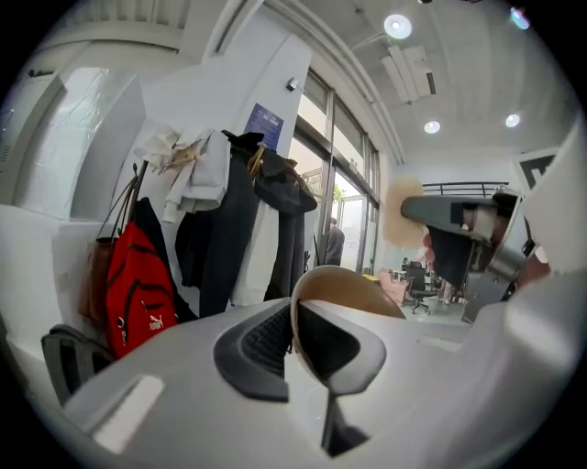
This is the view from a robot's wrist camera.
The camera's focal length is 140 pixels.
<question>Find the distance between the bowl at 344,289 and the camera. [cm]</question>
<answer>Approximately 13 cm.</answer>
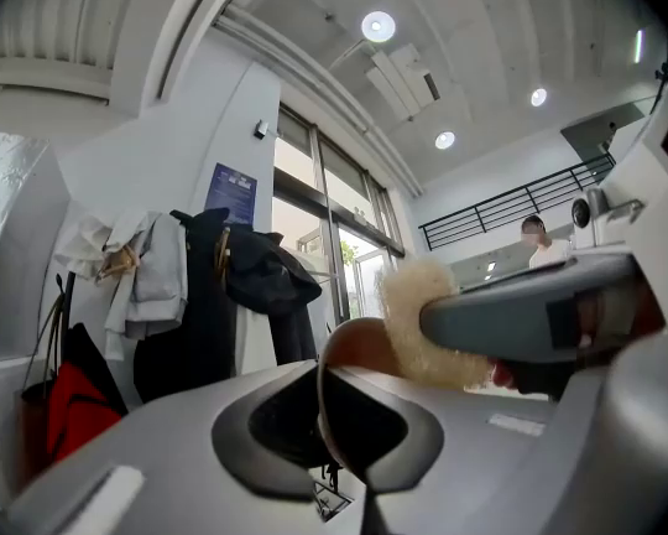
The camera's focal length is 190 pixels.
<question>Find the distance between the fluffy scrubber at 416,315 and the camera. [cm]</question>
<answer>Approximately 10 cm.</answer>
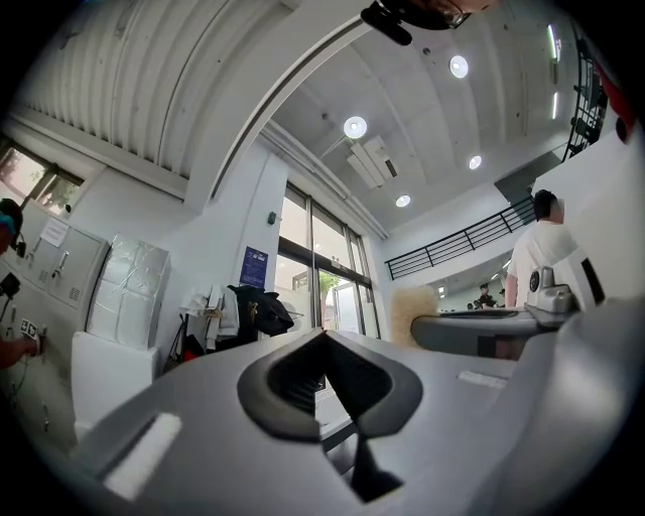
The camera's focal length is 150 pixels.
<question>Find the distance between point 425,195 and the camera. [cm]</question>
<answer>Approximately 534 cm.</answer>
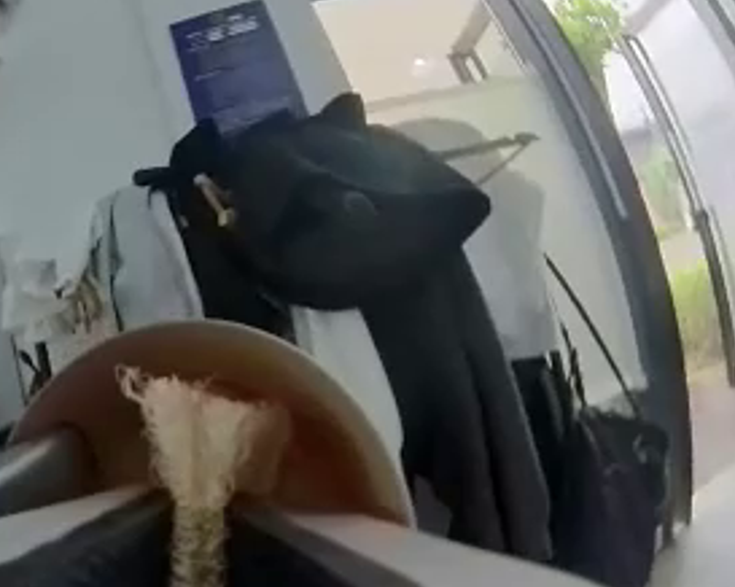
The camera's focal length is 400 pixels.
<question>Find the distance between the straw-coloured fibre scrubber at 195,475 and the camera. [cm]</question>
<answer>Approximately 9 cm.</answer>
